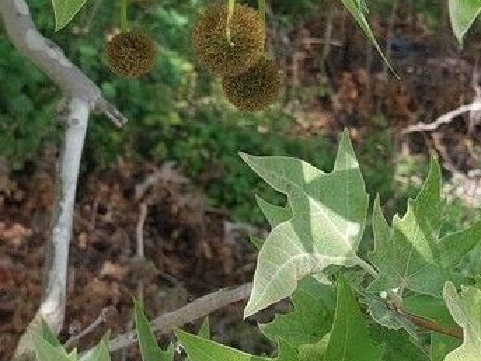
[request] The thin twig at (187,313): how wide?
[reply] 0.4 inches
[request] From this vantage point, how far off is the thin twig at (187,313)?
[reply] 27.9 inches
